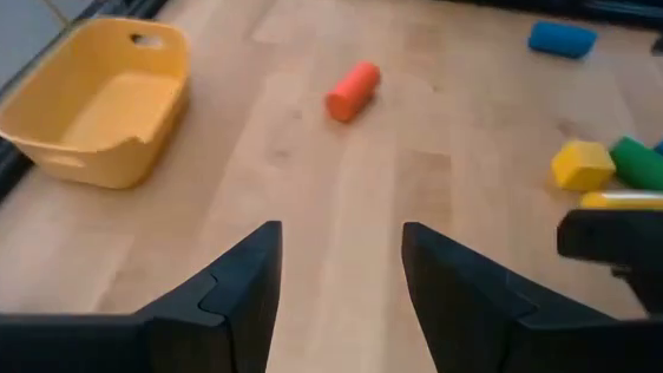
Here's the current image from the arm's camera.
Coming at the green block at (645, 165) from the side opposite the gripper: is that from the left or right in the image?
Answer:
right
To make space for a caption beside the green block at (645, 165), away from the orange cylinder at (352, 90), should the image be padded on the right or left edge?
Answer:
right
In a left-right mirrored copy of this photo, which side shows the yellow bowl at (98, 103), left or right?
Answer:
right
